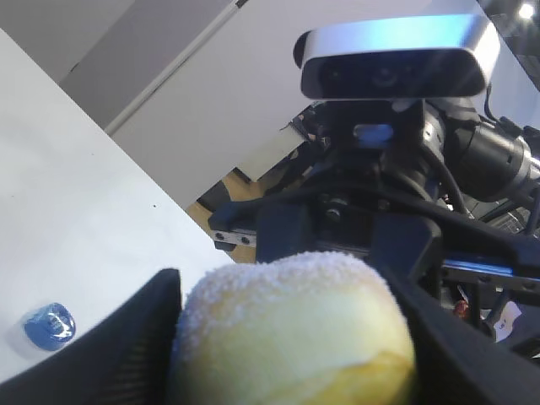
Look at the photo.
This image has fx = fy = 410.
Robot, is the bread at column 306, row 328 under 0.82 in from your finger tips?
No
